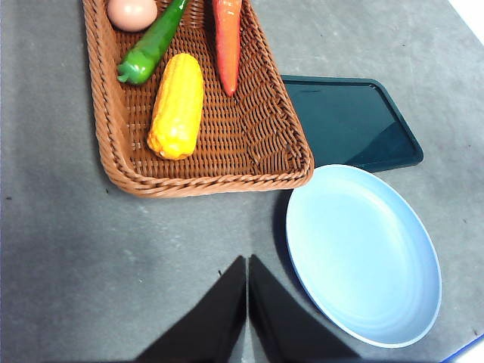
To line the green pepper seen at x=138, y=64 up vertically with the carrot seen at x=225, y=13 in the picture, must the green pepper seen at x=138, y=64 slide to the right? Yes
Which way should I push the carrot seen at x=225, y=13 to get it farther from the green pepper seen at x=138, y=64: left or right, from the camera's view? Right
